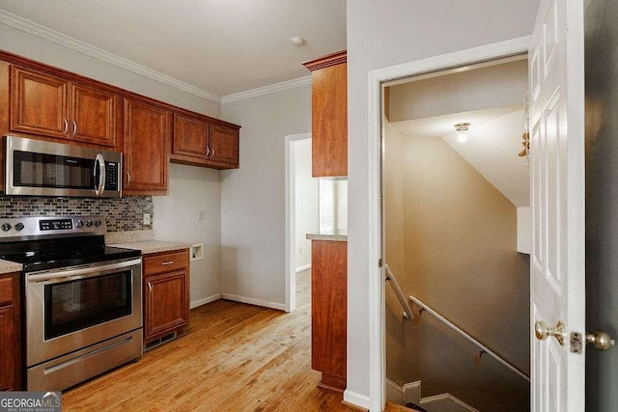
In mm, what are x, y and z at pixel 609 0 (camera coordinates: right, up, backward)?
(886, 606, -987)

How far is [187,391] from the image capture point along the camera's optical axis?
2240 mm

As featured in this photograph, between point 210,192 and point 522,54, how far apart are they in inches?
138

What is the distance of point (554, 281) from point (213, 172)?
12.6ft

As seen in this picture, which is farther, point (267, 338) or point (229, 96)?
point (229, 96)

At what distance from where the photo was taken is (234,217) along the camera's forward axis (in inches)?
168

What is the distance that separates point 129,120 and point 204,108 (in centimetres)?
135

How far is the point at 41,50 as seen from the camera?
8.94ft

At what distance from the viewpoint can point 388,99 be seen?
2764mm

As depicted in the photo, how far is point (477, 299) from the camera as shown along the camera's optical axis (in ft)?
11.5

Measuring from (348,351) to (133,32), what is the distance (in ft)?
9.70

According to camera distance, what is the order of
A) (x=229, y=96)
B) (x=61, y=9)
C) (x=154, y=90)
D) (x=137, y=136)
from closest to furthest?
(x=61, y=9) < (x=137, y=136) < (x=154, y=90) < (x=229, y=96)

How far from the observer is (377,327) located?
6.47 feet

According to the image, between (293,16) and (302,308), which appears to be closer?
(293,16)

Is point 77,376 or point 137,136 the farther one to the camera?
point 137,136

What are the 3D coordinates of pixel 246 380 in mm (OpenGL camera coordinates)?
(-443, -1242, -2381)

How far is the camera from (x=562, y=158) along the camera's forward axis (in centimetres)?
90

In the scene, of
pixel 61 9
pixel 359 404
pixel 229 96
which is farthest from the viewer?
pixel 229 96

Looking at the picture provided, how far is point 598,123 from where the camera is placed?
1.07m

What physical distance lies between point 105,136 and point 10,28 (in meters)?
1.00

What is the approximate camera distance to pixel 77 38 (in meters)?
2.85

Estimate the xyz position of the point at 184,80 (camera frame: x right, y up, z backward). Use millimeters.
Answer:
(-1405, 1421, -3793)

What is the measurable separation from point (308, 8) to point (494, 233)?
276 centimetres
